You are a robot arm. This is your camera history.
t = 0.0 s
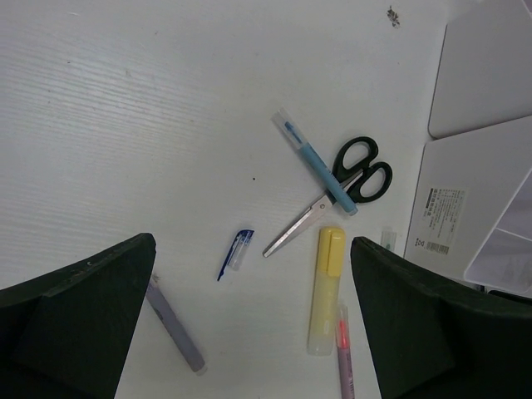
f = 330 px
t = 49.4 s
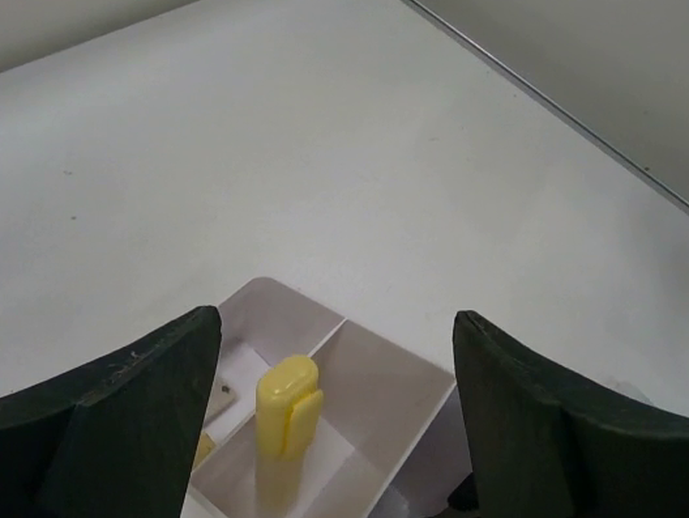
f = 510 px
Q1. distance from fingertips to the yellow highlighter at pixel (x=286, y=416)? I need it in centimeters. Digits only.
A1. 4.7

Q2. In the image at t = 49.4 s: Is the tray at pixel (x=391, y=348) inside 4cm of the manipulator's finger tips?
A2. No

